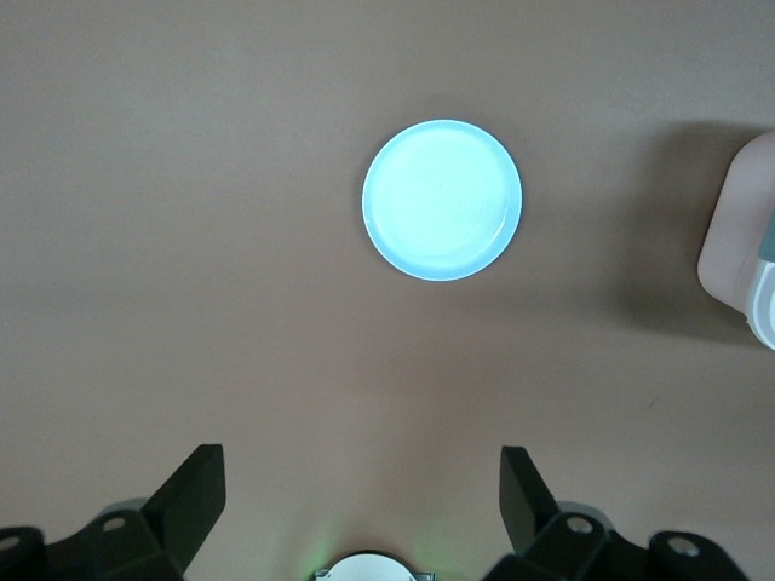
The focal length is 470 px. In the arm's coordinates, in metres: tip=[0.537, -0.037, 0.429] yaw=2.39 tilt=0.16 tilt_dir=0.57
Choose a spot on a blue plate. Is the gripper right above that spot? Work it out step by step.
Blue plate: at (442, 188)
Where the gripper would land: (395, 263)
Gap right in the picture: about 0.057 m
Gap up in the picture: about 0.089 m
Picture right, in the arm's axes = (cos(yaw), sin(yaw)) = (cos(2.39), sin(2.39)) = (-0.731, 0.683)
Picture up, in the arm's axes = (-sin(yaw), cos(yaw)) = (-0.683, -0.731)
Move = gap right * picture right + gap up * picture up = 0.057 * (-0.731, 0.683) + 0.089 * (-0.683, -0.731) = (-0.102, -0.026) m
Goal = tip + move = (0.537, -0.037) + (-0.102, -0.026) = (0.435, -0.063) m
Distance to move = sqrt((-0.102)^2 + (-0.026)^2) = 0.105 m
Lined up (within 0.02 m)? 0.105 >= 0.02, so no
